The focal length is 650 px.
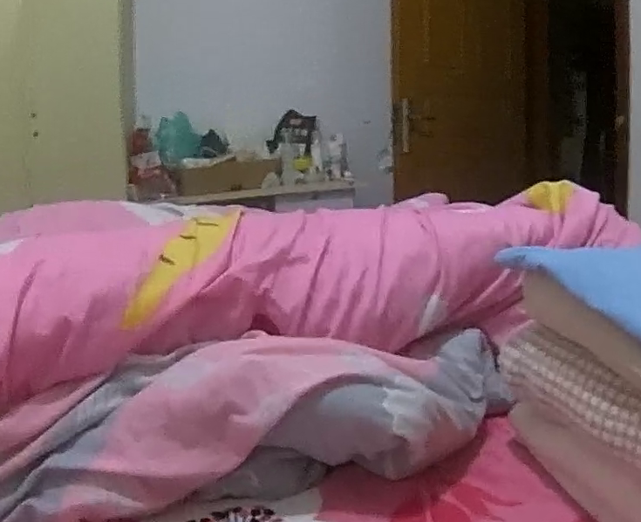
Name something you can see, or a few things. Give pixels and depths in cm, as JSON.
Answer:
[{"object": "pink quilt", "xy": [102, 348], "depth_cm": 60.6}]

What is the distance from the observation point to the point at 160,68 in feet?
8.089

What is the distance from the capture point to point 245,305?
66.7 centimetres

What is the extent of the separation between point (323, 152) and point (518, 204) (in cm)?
158.3

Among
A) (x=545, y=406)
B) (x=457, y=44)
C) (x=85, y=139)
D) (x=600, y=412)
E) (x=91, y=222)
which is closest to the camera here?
(x=600, y=412)

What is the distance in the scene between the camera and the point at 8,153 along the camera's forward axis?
2004mm

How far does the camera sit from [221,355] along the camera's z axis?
611 mm

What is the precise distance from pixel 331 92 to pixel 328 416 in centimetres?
215.2

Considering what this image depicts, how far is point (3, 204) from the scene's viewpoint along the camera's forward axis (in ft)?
6.605

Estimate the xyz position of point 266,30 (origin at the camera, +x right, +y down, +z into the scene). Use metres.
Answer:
(-0.243, -0.922, 2.508)

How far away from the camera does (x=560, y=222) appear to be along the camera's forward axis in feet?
2.674

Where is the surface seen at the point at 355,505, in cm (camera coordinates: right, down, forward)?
(2.9, 23.2, 59.4)

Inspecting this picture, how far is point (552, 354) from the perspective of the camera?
1.868 ft

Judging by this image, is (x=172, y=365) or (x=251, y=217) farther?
(x=251, y=217)

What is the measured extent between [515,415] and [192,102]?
2.118 m

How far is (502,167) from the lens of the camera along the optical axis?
2595 millimetres

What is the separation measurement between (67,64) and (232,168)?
700mm

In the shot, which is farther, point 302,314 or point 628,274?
point 302,314
